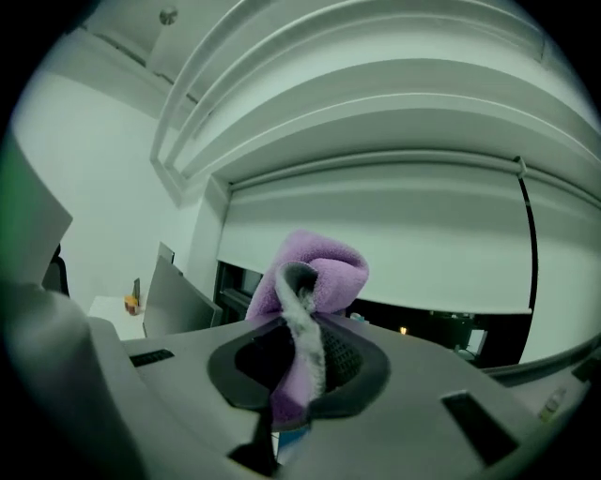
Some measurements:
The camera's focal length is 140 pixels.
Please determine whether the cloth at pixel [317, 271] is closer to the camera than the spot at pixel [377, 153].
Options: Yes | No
Yes
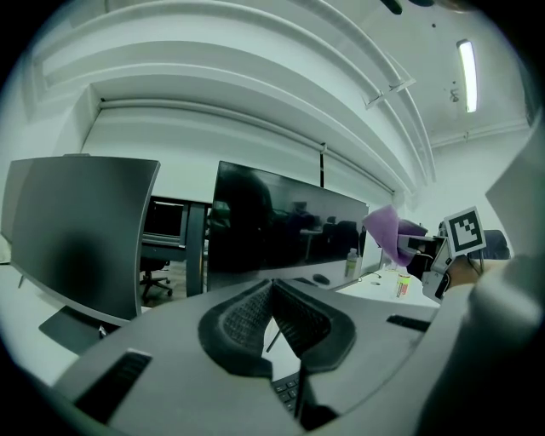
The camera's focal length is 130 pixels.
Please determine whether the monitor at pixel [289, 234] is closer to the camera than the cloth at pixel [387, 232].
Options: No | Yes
No
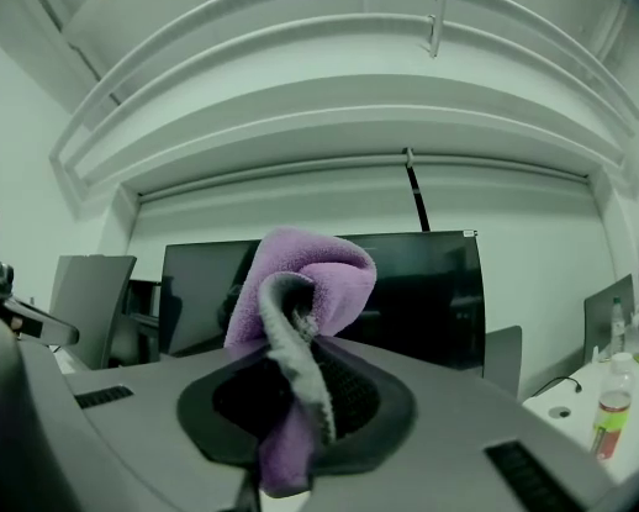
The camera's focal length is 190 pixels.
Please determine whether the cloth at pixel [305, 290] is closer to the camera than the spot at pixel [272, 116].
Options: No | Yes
Yes
